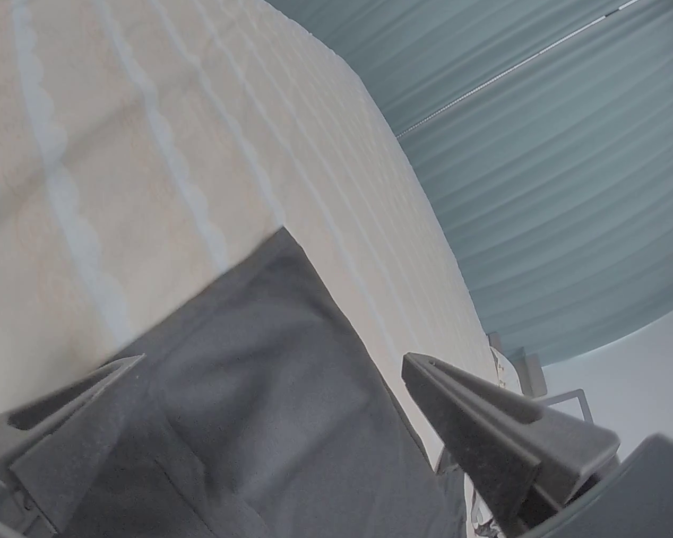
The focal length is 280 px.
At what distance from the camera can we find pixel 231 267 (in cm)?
17.1

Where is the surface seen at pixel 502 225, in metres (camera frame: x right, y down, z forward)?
(0.922, -0.210, 1.437)

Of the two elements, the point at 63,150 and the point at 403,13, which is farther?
the point at 403,13

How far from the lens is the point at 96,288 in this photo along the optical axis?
9.6cm

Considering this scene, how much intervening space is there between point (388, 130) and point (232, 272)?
1061mm

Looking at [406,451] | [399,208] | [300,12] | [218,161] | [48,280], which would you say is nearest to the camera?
[48,280]

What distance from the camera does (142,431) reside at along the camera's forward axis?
0.312 ft

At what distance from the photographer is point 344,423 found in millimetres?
216

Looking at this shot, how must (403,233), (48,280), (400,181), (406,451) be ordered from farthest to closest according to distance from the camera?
(400,181) → (403,233) → (406,451) → (48,280)

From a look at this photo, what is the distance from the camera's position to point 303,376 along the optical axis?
192 millimetres

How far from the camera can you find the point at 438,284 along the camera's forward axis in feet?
2.330

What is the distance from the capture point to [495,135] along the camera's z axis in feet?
4.126

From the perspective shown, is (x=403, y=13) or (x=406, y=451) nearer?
(x=406, y=451)

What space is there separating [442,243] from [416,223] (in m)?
0.373

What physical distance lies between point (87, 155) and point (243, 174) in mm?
122

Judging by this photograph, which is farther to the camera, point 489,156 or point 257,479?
point 489,156

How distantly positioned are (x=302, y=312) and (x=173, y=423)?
118mm

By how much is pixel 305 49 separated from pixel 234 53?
1.232ft

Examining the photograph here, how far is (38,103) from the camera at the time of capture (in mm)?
73

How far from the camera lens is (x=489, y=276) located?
5.197ft

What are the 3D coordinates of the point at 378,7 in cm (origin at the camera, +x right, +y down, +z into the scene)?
(31.5, -140.1, 112.6)

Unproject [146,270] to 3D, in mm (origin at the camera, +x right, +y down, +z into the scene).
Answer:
(-96, 4, 120)

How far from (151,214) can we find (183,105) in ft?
0.346
